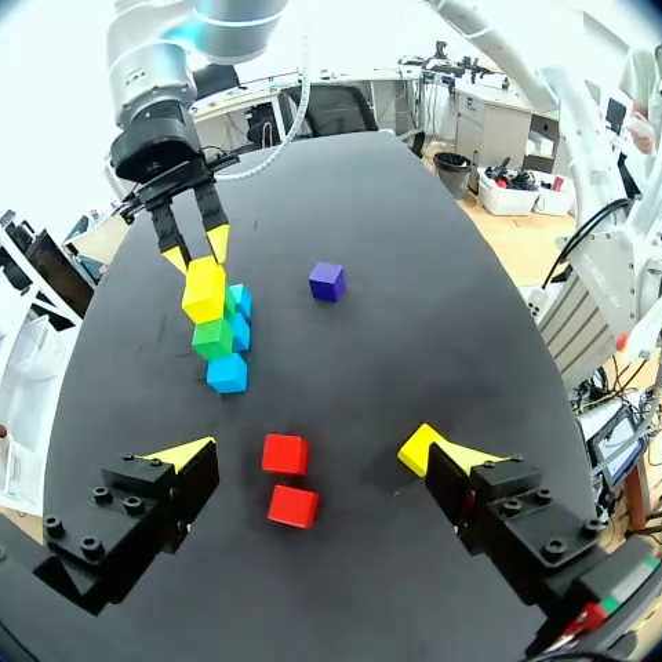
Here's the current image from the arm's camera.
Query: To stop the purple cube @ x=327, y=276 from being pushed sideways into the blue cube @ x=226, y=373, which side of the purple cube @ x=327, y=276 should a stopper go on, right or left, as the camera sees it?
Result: left
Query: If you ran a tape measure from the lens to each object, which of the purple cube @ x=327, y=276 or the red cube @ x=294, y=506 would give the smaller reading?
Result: the red cube
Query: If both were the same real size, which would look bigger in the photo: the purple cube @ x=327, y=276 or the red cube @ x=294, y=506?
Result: the red cube
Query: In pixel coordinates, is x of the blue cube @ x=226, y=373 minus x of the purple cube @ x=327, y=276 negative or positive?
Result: negative
